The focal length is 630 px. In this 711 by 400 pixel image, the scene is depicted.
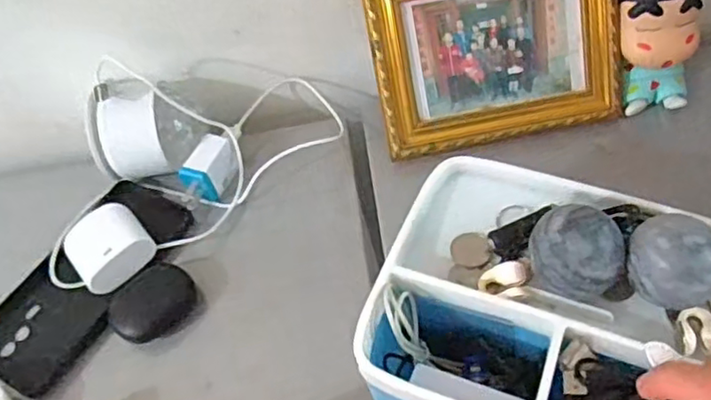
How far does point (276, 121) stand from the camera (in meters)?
0.602

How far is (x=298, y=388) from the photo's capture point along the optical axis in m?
0.462

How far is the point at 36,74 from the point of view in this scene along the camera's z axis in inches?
21.43

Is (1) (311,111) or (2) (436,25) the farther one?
(1) (311,111)

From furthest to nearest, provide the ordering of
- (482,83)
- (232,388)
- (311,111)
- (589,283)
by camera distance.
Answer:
(311,111) > (482,83) > (232,388) > (589,283)

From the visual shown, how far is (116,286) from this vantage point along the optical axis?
497 millimetres

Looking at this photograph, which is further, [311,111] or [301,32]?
[311,111]

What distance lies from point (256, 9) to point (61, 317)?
0.278 m

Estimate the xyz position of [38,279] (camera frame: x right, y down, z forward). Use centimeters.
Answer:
(-23.9, 6.0, 52.9)

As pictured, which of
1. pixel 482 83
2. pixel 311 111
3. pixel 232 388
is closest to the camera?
pixel 232 388

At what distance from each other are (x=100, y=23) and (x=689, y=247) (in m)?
0.448

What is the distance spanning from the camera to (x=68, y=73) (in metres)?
0.542

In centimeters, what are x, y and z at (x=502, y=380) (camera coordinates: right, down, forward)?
(8.7, 10.6, 37.0)

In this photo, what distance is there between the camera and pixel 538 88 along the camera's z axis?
52.5cm

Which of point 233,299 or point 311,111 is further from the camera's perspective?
point 311,111

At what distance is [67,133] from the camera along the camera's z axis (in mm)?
584

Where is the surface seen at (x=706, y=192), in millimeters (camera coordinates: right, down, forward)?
(308, -6, 518)

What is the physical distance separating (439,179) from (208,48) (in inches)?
10.23

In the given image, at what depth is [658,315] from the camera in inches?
13.04

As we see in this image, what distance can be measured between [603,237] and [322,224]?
0.263 metres

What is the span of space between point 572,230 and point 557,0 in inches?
10.29

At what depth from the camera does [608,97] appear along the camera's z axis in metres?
0.518

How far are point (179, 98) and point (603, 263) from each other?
372mm
